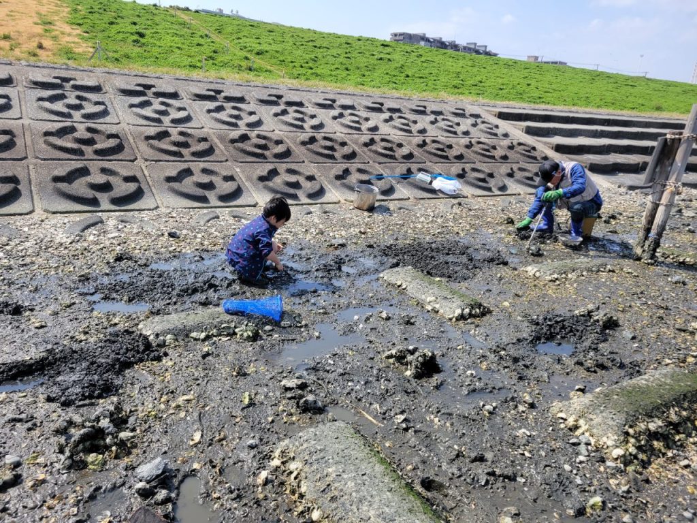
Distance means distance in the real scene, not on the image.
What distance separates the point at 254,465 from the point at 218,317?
1710mm

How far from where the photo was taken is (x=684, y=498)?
2.85 m

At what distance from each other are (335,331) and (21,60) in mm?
9875

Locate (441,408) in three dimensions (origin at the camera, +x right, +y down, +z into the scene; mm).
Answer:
(671, 1059, 3510)

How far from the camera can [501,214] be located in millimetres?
8641

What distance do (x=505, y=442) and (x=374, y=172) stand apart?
6.82m

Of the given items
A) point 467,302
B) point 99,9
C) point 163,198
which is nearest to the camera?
point 467,302

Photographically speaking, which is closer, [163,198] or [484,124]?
[163,198]

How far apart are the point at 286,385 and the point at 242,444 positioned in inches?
24.5

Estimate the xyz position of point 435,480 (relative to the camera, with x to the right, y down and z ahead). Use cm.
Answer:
(52, 129, 288)

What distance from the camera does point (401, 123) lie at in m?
11.6

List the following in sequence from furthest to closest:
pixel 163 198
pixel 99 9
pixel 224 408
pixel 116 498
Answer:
pixel 99 9 → pixel 163 198 → pixel 224 408 → pixel 116 498

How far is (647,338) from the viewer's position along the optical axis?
183 inches

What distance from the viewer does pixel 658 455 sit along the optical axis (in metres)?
3.15

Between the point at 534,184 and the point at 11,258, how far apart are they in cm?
954

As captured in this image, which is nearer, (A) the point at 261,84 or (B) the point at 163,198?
(B) the point at 163,198

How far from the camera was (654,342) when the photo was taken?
4.60 metres

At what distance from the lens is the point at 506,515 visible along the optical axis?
105 inches

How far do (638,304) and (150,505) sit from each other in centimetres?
511

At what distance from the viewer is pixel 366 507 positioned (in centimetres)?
247

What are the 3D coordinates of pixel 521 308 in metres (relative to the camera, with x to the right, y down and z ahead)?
(1.82, 0.50, 5.13)

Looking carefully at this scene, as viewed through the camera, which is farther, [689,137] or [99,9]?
[99,9]

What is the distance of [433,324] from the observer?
4.68 meters
